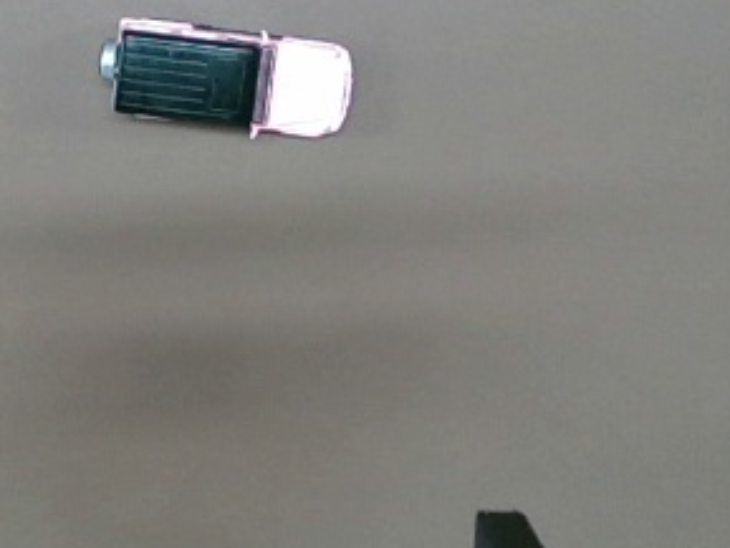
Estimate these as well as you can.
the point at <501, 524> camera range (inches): 6
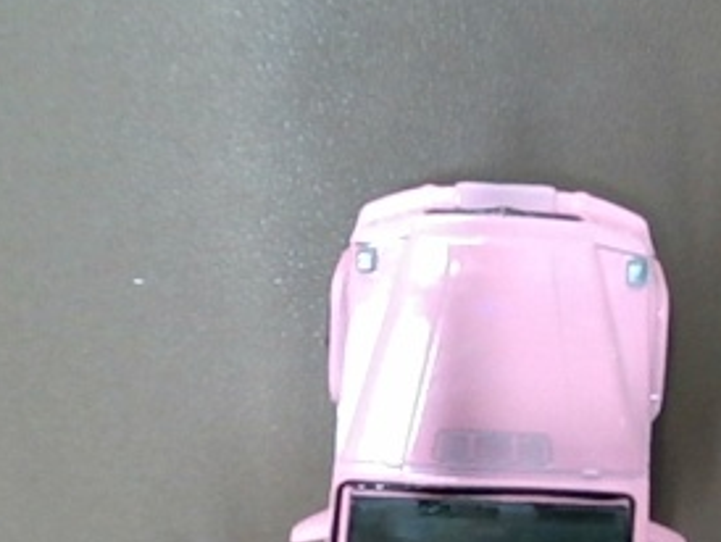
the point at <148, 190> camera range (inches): 7
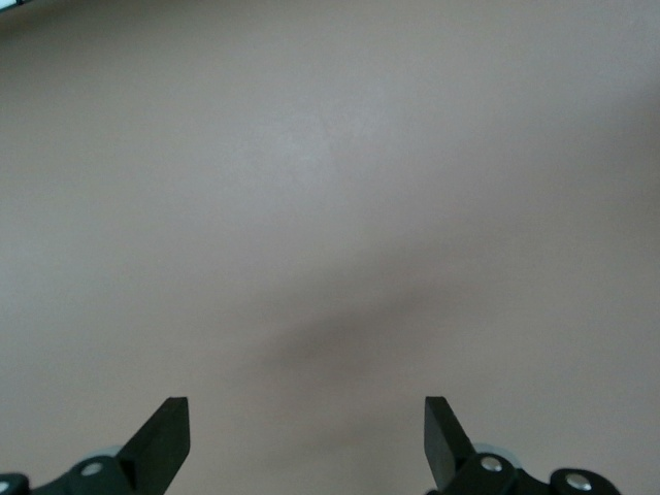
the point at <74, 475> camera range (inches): 4
